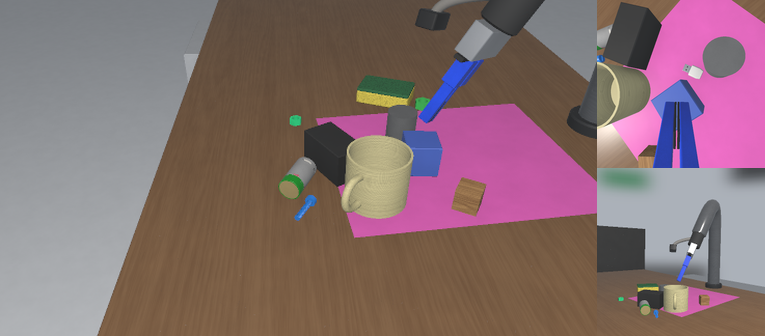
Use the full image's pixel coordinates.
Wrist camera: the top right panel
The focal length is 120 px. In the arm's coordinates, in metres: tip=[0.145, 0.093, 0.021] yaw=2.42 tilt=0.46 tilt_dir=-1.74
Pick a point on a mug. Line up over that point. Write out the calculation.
Mug: at (602, 93)
Where the gripper would land: (682, 103)
Error right in the picture: about -0.155 m
Error up in the picture: about 0.004 m
Picture right, in the arm's axes = (cos(yaw), sin(yaw)) = (cos(2.42), sin(2.42)) = (-0.751, 0.661)
Picture up, in the arm's axes = (-sin(yaw), cos(yaw)) = (-0.661, -0.751)
Move = error right * picture right + error up * picture up = -0.155 * (-0.751, 0.661) + 0.004 * (-0.661, -0.751) = (0.114, -0.105) m
Goal = tip + move = (0.145, 0.093) + (0.114, -0.105) = (0.259, -0.012) m
Distance to move = sqrt(0.114^2 + (-0.105)^2) = 0.155 m
Lined up already (within 0.02 m)? 0.155 >= 0.02, so no
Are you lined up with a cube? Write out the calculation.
Cube: at (679, 95)
Where the gripper would land: (682, 103)
Error right in the picture: about -0.004 m
Error up in the picture: about 0.011 m
Picture right, in the arm's axes = (cos(yaw), sin(yaw)) = (cos(2.42), sin(2.42)) = (-0.751, 0.661)
Picture up, in the arm's axes = (-sin(yaw), cos(yaw)) = (-0.661, -0.751)
Move = error right * picture right + error up * picture up = -0.004 * (-0.751, 0.661) + 0.011 * (-0.661, -0.751) = (-0.004, -0.011) m
Goal = tip + move = (0.145, 0.093) + (-0.004, -0.011) = (0.141, 0.082) m
Distance to move = sqrt((-0.004)^2 + (-0.011)^2) = 0.012 m
Lined up (within 0.02 m)? 0.012 < 0.02, so yes
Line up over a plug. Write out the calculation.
Plug: at (693, 71)
Where the gripper would land: (682, 103)
Error right in the picture: about 0.007 m
Error up in the picture: about 0.045 m
Picture right, in the arm's axes = (cos(yaw), sin(yaw)) = (cos(2.42), sin(2.42)) = (-0.751, 0.661)
Picture up, in the arm's axes = (-sin(yaw), cos(yaw)) = (-0.661, -0.751)
Move = error right * picture right + error up * picture up = 0.007 * (-0.751, 0.661) + 0.045 * (-0.661, -0.751) = (-0.035, -0.029) m
Goal = tip + move = (0.145, 0.093) + (-0.035, -0.029) = (0.110, 0.064) m
Distance to move = sqrt((-0.035)^2 + (-0.029)^2) = 0.045 m
Lined up already (within 0.02 m)? 0.045 >= 0.02, so no
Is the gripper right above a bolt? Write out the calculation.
Bolt: at (597, 59)
Where the gripper would land: (682, 103)
Error right in the picture: about -0.181 m
Error up in the picture: about 0.069 m
Picture right, in the arm's axes = (cos(yaw), sin(yaw)) = (cos(2.42), sin(2.42)) = (-0.751, 0.661)
Picture up, in the arm's axes = (-sin(yaw), cos(yaw)) = (-0.661, -0.751)
Move = error right * picture right + error up * picture up = -0.181 * (-0.751, 0.661) + 0.069 * (-0.661, -0.751) = (0.090, -0.171) m
Goal = tip + move = (0.145, 0.093) + (0.090, -0.171) = (0.235, -0.078) m
Distance to move = sqrt(0.090^2 + (-0.171)^2) = 0.193 m
Lined up (within 0.02 m)? 0.193 >= 0.02, so no
